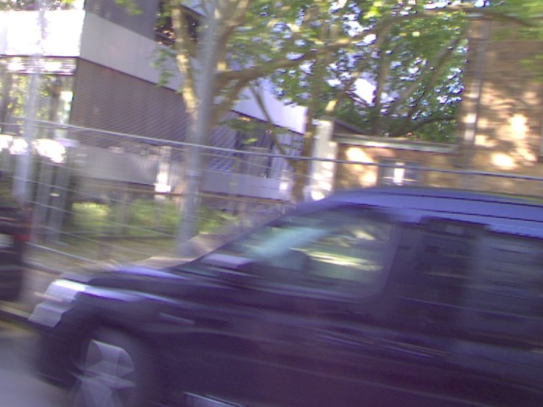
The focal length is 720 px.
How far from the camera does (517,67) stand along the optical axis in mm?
22401

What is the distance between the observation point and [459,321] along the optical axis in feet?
12.9

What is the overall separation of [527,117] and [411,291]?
19.6 meters

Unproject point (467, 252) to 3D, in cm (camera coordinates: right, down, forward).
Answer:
(103, 25, 398)

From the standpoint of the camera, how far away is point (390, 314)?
158 inches

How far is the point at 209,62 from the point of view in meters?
10.3

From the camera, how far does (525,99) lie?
2226 centimetres

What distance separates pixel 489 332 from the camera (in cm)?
386

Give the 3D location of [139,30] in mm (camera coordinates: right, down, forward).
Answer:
(-5536, -6962, 29427)

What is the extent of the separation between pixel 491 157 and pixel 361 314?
64.4 feet

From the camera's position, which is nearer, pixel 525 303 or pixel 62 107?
pixel 525 303

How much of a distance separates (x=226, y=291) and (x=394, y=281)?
0.95 m

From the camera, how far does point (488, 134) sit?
22.6 meters

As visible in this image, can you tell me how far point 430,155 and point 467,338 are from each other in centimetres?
1992

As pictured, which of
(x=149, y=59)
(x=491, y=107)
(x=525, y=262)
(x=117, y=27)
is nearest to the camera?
(x=525, y=262)

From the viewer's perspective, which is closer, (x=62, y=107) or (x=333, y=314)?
(x=333, y=314)

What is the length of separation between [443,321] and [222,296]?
123 centimetres

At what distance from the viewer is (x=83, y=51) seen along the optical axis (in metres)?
26.1

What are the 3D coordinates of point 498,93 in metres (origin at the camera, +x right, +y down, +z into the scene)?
(6.75, -3.21, 22.57)

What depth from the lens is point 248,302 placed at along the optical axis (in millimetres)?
4214

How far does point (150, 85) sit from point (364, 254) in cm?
2764

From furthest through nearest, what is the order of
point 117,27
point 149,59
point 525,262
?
point 117,27 → point 149,59 → point 525,262

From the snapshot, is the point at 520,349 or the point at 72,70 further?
the point at 72,70
